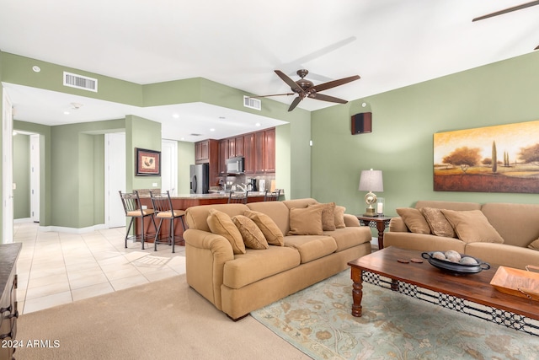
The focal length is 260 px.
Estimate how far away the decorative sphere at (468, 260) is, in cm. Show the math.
Edge pixels: (459, 260), (478, 263)
Real span ≈ 15.1 cm
Span in pixels = sqrt((478 - 459)^2 + (263 - 260)^2) = 19 px
Distance = focal length * real span / span in pixels = 260 * 15.1 / 19 = 206.6 cm
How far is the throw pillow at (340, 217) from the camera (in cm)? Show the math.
Edge pixels: (340, 205), (340, 228)
Real span ≈ 33.9 cm
Span in pixels = 228 - 205 = 23 px
Distance = focal length * real span / span in pixels = 260 * 33.9 / 23 = 383.2 cm
